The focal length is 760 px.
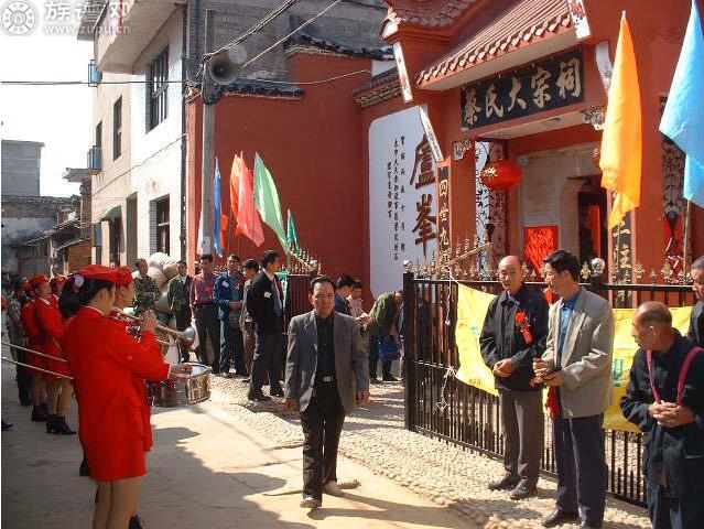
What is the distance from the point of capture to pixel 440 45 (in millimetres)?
10781

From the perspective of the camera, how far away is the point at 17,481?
6.46 metres

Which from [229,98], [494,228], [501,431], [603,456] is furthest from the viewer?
[229,98]

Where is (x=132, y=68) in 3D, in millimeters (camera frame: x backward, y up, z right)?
(-22625, 5853, -6562)

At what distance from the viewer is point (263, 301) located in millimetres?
9320

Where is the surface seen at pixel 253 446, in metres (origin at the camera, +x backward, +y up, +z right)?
(-7.32, -1.77, -0.95)

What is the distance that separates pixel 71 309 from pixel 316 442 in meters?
2.04

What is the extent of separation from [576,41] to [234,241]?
9011mm

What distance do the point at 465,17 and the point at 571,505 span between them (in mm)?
7467

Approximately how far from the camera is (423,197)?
540 inches

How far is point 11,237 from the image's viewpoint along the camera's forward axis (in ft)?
123

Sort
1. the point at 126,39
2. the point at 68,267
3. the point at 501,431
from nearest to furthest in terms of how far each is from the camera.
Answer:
the point at 501,431 → the point at 126,39 → the point at 68,267

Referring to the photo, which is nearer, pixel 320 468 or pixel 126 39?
pixel 320 468

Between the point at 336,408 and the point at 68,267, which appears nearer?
the point at 336,408

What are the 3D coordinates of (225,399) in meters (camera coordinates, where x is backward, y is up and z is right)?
(-9.68, -1.73, -1.62)

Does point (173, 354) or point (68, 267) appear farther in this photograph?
point (68, 267)

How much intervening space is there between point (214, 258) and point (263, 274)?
16.2 feet

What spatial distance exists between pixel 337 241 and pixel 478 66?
24.9ft

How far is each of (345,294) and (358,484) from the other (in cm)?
402

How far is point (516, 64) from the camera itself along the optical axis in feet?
31.0

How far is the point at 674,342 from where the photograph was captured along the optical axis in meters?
3.79

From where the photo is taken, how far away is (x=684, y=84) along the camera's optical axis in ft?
17.5

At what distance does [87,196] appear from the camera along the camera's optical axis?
29.5m
